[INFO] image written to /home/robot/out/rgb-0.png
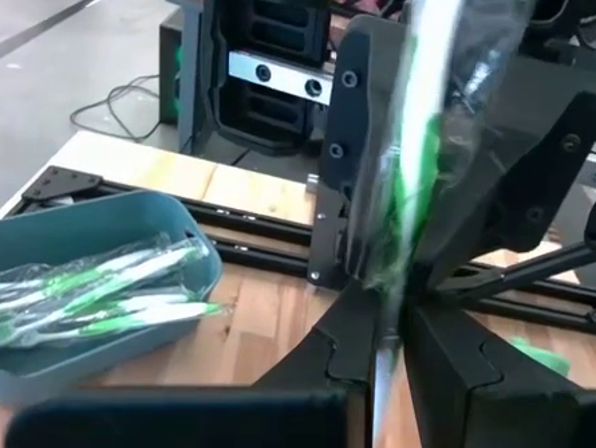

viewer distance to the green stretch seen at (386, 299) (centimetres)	9.3
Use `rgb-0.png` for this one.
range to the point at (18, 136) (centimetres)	198.3
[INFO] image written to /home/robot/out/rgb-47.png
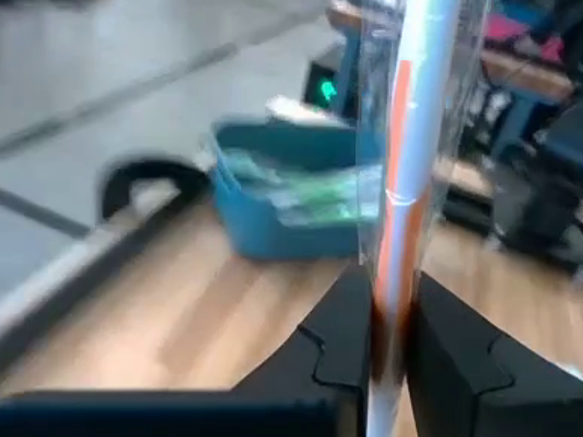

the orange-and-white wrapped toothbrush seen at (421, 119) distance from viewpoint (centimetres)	7.5
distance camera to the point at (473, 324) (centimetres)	7.4
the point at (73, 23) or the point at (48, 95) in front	point at (48, 95)
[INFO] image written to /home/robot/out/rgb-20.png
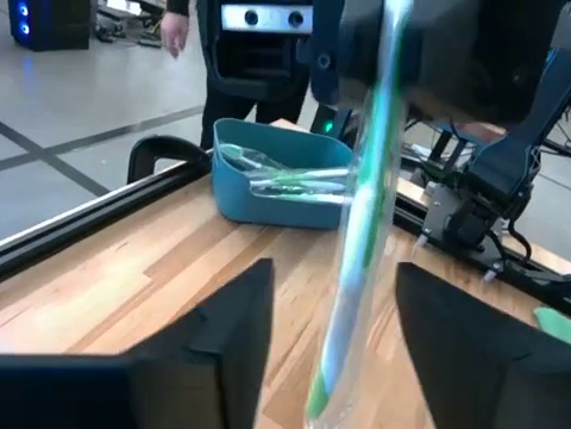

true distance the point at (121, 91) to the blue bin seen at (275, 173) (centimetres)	263.6
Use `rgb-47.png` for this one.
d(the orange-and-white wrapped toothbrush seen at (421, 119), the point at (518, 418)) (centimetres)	4.6
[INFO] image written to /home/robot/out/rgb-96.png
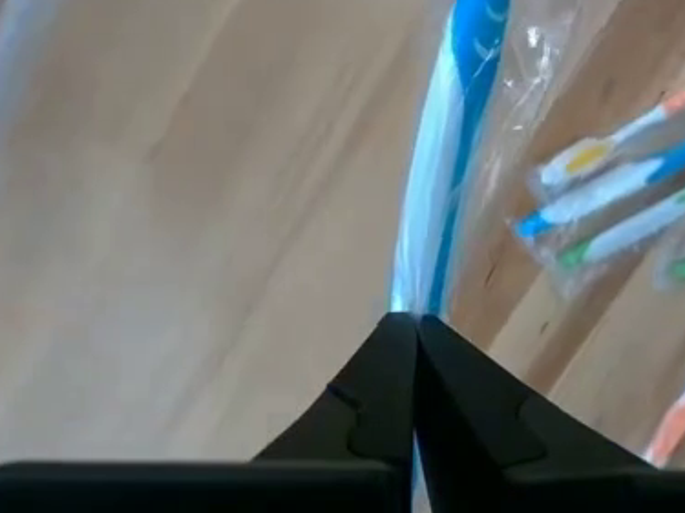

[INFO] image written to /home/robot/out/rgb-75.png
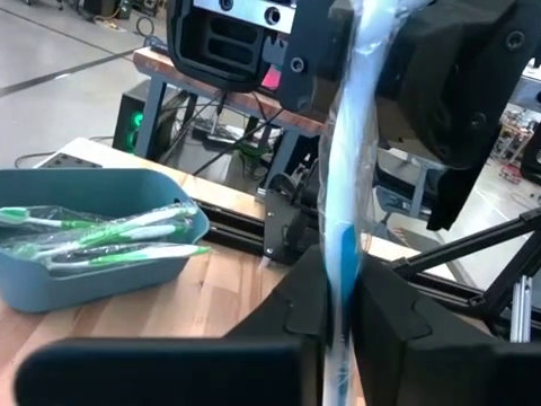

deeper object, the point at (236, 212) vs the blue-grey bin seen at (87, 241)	point at (236, 212)
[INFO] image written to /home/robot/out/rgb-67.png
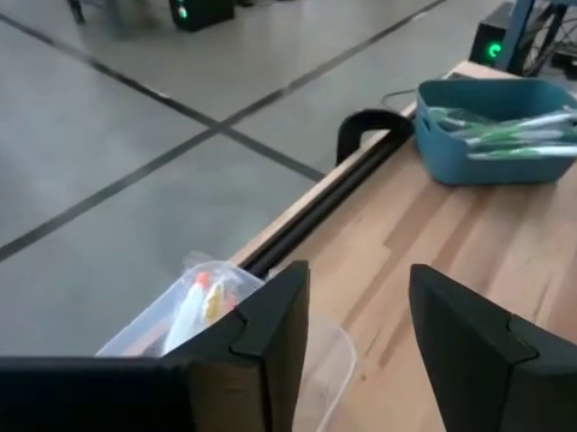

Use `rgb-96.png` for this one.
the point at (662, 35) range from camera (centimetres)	25.6
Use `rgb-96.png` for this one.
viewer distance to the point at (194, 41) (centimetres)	22.8
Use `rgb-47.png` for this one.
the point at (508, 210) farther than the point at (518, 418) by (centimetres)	52.9
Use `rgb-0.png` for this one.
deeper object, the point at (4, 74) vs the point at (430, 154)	point at (4, 74)
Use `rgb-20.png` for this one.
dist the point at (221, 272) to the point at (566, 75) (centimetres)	43.8
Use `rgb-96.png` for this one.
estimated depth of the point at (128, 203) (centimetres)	24.0
